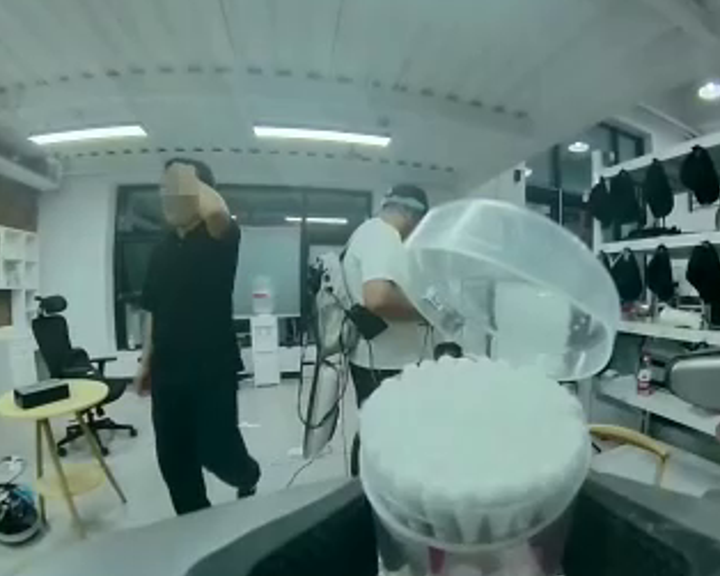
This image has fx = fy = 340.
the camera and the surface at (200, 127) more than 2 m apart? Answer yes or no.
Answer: Yes
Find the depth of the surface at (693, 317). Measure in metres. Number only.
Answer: 1.02
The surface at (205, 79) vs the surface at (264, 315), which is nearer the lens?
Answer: surface at (205, 79)
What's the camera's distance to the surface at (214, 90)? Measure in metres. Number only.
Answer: 2.60
